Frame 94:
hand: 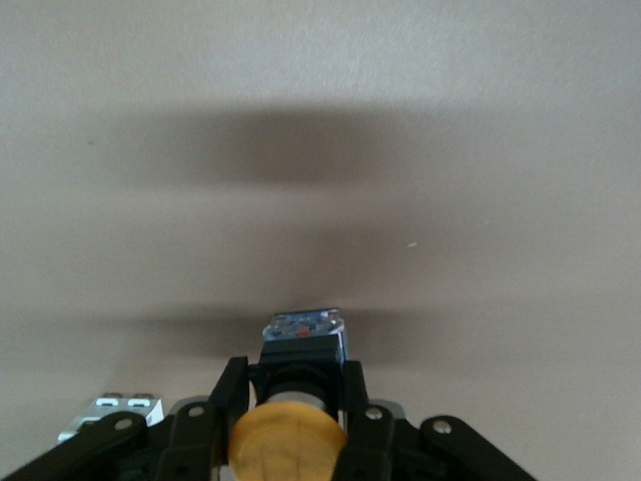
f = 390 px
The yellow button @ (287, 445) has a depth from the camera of 115 mm.
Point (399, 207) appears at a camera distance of 170 mm.
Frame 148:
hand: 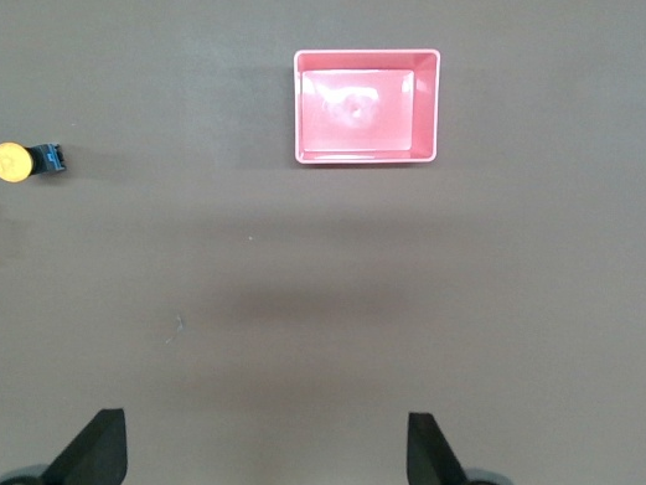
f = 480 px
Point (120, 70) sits 523 mm from the camera.
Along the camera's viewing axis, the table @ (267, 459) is 633 mm out.
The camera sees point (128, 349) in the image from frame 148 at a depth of 589 mm.
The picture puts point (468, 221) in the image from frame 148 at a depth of 587 mm.
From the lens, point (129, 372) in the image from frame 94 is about 200 mm away.
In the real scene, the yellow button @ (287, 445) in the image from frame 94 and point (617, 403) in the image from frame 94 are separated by 184 mm, point to point.
